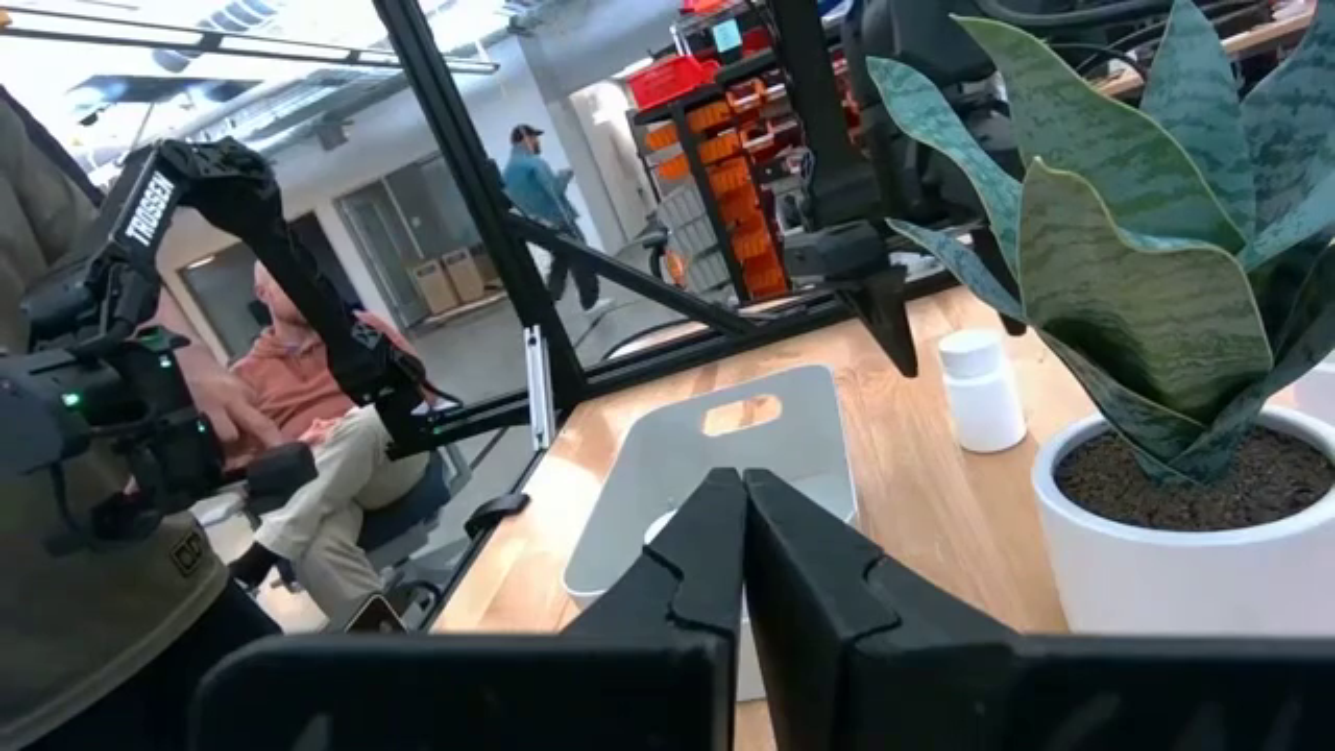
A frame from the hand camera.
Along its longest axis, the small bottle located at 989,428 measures 8 cm.
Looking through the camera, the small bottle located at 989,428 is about 41 cm away.
